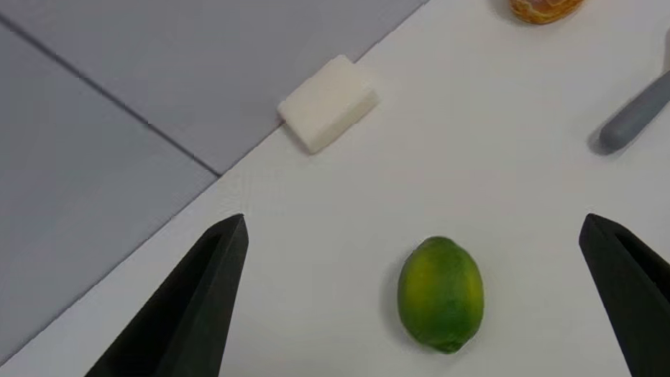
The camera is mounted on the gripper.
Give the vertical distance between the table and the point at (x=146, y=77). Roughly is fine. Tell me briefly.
Its height is 14 centimetres.

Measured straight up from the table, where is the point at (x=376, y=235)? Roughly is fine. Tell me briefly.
It's 0 centimetres up.

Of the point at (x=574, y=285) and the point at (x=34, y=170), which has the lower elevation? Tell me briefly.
The point at (x=574, y=285) is lower.

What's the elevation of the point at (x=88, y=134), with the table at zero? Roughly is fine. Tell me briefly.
It's 13 centimetres up.

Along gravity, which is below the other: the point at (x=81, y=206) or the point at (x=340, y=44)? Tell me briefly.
The point at (x=340, y=44) is lower.

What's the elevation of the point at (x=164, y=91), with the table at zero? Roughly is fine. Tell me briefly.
It's 12 centimetres up.

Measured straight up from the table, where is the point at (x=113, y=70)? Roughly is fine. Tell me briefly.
It's 16 centimetres up.

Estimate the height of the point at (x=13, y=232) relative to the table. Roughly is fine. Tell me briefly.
It's 11 centimetres up.

